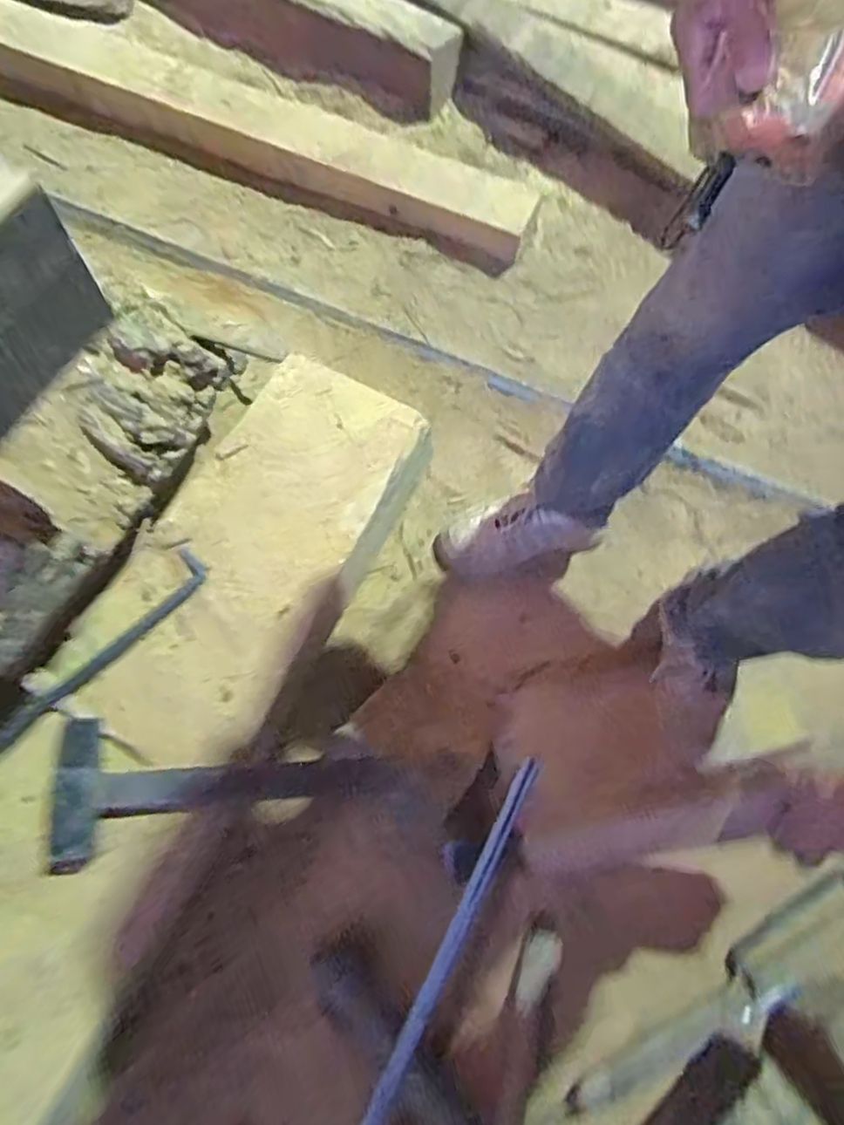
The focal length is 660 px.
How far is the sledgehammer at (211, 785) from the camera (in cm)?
78.0
